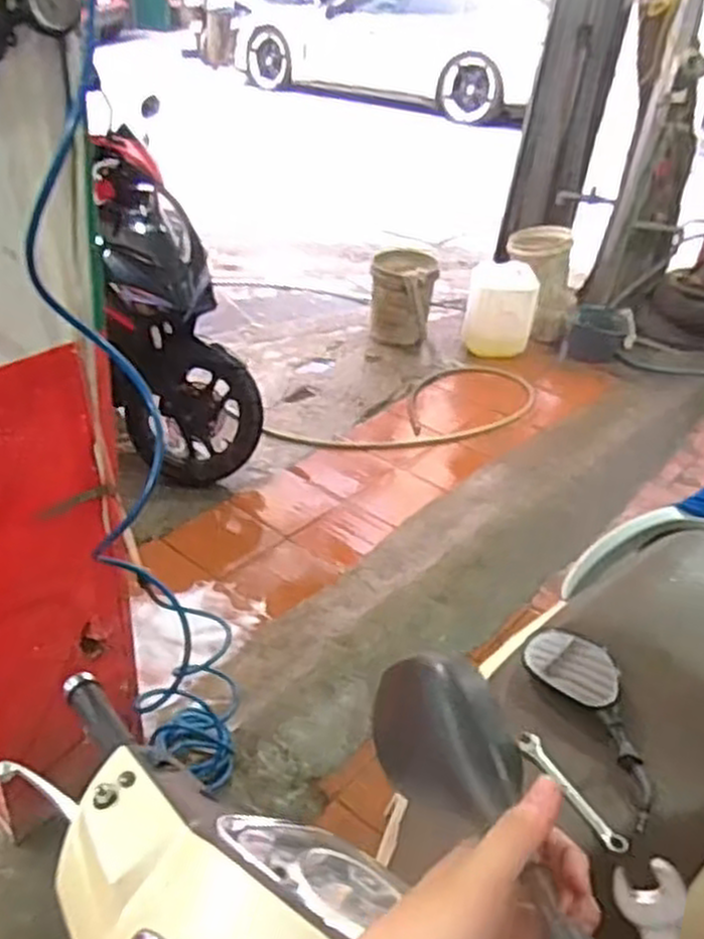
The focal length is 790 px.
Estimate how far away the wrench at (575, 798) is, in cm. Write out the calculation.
Edge pixels: (521, 735), (625, 854)
Real size across the line of sight ≈ 18.7 cm
Size in the image = √((625 - 521)² + (854 - 735)²) = 158 px
Depth = focal length · real size / size in the image = 790 · 18.7 / 158 = 93.5 cm
